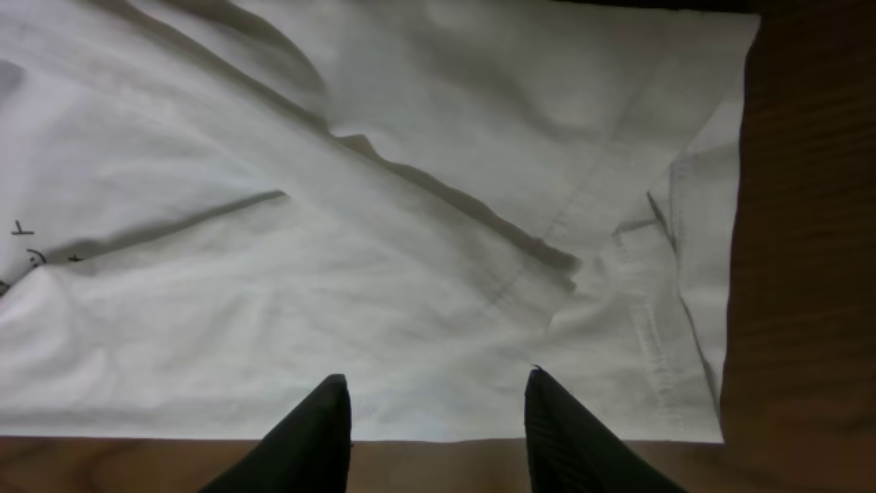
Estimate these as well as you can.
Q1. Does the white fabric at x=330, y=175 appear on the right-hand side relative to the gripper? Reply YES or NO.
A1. NO

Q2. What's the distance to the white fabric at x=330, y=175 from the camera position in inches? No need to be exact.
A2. Roughly 7 inches

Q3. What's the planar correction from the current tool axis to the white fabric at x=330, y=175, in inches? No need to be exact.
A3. Left by 2 inches; up by 1 inch

